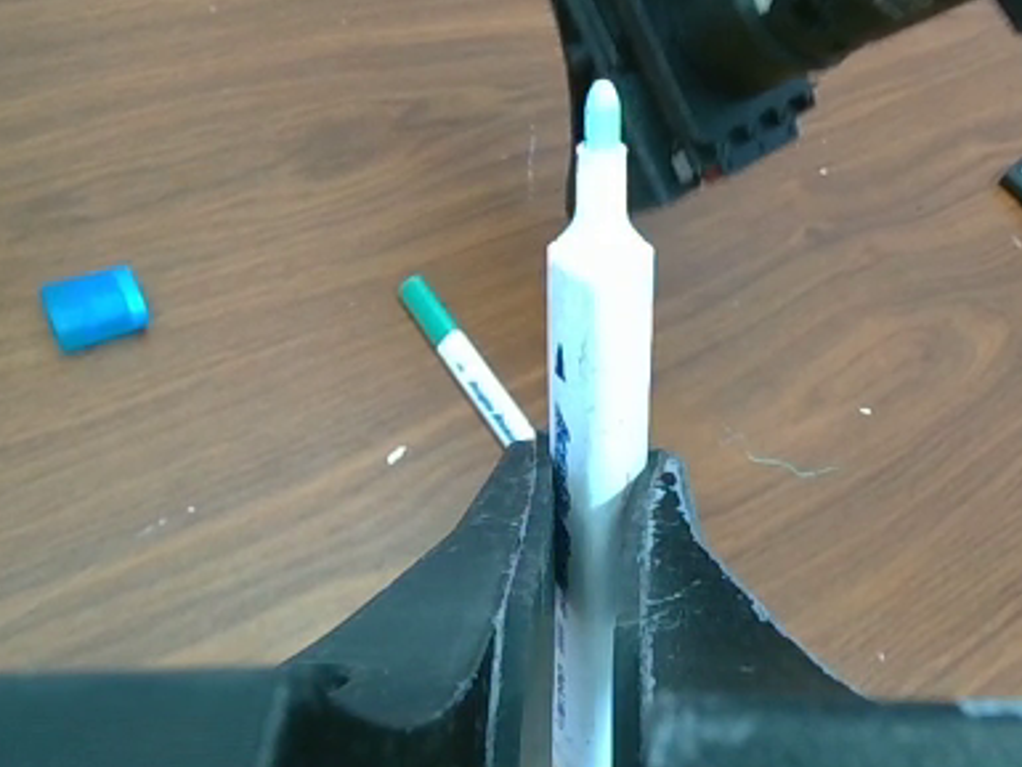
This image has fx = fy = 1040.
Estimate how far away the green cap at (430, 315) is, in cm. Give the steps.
Real size ≈ 2.8 cm
Edges: (406, 283), (446, 336)
Size in the image = sqrt((446 - 406)^2 + (336 - 283)^2) = 66 px
Depth = focal length * real size / size in the image = 1040 * 2.8 / 66 = 44.1 cm
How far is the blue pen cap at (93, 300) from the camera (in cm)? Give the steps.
Real size ≈ 2.5 cm
Edges: (86, 274), (104, 341)
Size in the image = sqrt((104 - 86)^2 + (341 - 274)^2) = 69 px
Depth = focal length * real size / size in the image = 1040 * 2.5 / 69 = 37.7 cm
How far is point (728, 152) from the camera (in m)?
0.36
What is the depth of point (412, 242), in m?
0.44
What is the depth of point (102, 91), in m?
0.43
